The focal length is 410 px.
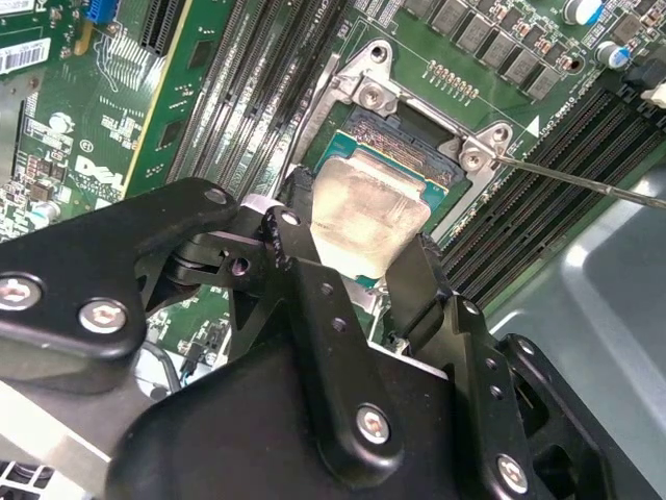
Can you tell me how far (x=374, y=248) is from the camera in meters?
0.15

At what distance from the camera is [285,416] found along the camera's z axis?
0.06 meters

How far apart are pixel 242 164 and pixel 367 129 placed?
0.05 meters

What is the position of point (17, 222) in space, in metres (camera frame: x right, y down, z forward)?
(-0.143, -0.012, 0.186)

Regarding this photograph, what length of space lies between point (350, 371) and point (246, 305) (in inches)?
1.83

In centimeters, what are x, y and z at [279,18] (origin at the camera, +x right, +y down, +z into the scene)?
(-1.7, -7.6, 13.6)

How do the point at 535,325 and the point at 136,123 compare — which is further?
the point at 535,325

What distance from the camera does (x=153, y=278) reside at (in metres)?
0.09

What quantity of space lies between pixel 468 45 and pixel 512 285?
113 mm

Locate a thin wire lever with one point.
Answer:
[584, 184]

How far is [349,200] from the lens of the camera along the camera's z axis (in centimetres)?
14.3

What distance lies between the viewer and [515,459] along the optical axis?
0.07 m

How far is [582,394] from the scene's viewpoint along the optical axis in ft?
0.50

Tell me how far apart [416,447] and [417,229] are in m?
0.09

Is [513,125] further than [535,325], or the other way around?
[535,325]

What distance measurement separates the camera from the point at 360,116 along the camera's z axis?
5.94 inches

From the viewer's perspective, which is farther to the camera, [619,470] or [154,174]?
[154,174]

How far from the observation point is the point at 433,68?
0.14 metres
